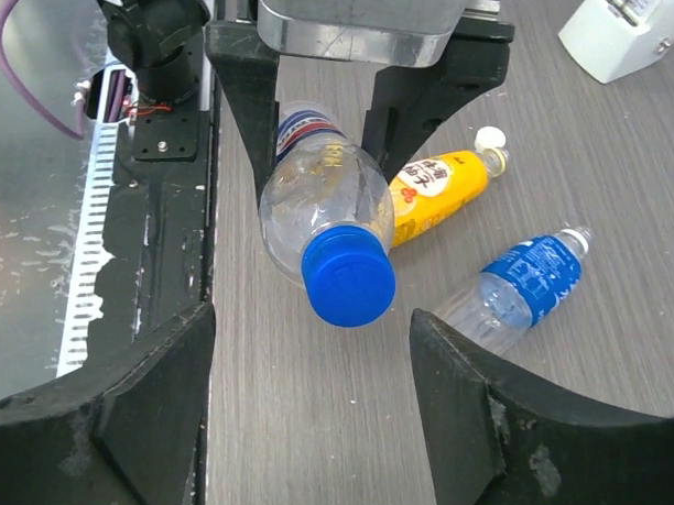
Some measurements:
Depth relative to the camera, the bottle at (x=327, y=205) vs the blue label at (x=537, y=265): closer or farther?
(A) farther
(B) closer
B
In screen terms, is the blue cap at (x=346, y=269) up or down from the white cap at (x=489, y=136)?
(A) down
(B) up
A
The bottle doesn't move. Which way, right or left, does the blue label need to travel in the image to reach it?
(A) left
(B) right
A
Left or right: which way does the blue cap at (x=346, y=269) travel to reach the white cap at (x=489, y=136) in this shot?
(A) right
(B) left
A
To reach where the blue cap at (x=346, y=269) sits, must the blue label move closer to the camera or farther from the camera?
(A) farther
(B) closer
B
